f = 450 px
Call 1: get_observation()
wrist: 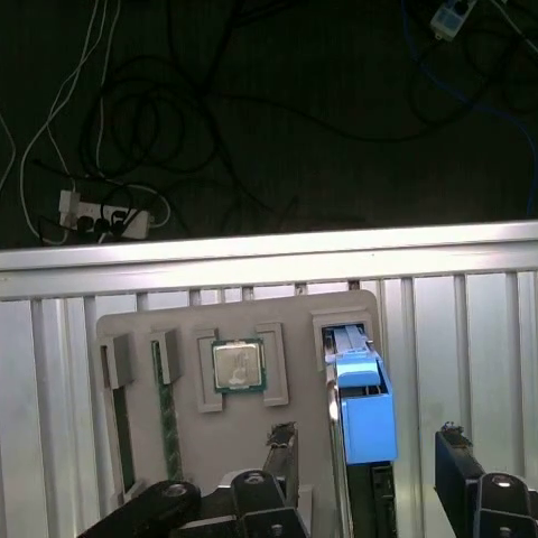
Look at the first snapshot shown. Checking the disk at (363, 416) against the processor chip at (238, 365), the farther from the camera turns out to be the processor chip.
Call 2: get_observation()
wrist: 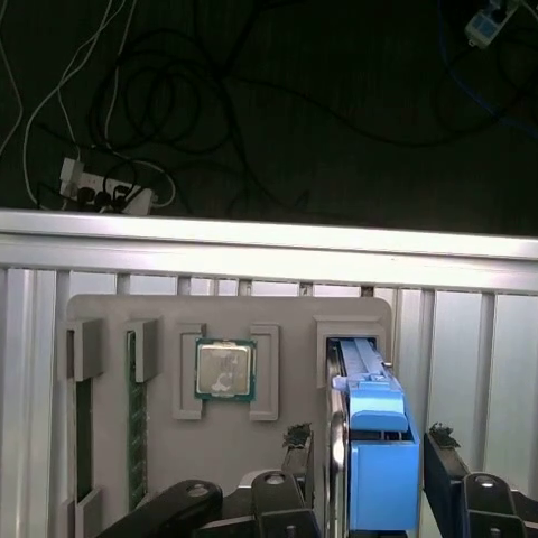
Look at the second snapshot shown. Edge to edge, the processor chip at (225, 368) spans 3.6 centimetres.
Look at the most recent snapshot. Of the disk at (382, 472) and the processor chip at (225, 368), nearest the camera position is the disk.
